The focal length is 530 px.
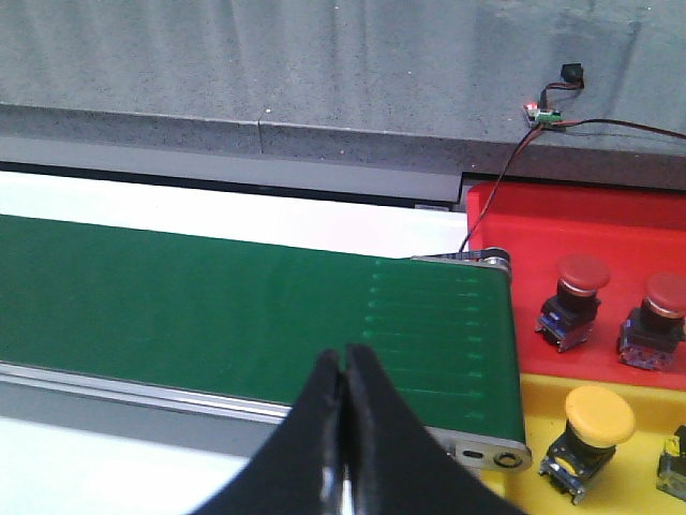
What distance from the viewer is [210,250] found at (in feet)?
1.43

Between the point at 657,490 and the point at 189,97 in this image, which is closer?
the point at 657,490

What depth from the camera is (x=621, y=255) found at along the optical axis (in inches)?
20.86

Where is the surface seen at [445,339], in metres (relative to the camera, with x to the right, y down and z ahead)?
(0.072, 0.065, 0.361)

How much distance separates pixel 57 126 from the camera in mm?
607

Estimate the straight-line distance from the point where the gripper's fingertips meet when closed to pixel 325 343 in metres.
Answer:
0.25

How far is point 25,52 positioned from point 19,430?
0.55 metres

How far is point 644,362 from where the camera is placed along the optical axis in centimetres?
41.4

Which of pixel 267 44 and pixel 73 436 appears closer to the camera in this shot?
pixel 73 436

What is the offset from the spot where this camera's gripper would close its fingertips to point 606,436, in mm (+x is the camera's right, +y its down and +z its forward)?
(146, 75, 181)

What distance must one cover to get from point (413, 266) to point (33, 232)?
0.33m

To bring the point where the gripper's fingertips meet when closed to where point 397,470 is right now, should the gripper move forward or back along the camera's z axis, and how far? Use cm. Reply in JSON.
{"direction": "back", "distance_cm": 4.7}

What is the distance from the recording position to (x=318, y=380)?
9.6cm

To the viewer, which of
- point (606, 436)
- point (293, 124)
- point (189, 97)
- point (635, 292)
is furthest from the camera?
point (189, 97)

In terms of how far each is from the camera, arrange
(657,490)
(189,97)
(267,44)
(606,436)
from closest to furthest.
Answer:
(606,436), (657,490), (189,97), (267,44)

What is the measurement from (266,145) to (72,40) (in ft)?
1.29

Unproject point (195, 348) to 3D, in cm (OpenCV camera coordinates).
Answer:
(-9.8, 7.0, 35.9)

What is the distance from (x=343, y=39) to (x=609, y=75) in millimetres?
353

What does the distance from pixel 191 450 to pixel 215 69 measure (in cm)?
47.3

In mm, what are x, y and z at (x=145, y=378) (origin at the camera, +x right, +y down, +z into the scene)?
(-125, 85, 341)

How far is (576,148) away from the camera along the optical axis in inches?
20.26

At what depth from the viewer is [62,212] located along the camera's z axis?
0.61 m

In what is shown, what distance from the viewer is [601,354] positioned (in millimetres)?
434

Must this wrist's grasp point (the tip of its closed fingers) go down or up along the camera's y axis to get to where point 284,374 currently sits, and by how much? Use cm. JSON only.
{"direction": "down", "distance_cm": 5.2}

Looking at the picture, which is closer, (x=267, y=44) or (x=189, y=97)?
(x=189, y=97)

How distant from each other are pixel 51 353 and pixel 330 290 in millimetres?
195

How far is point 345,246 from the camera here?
1.816ft
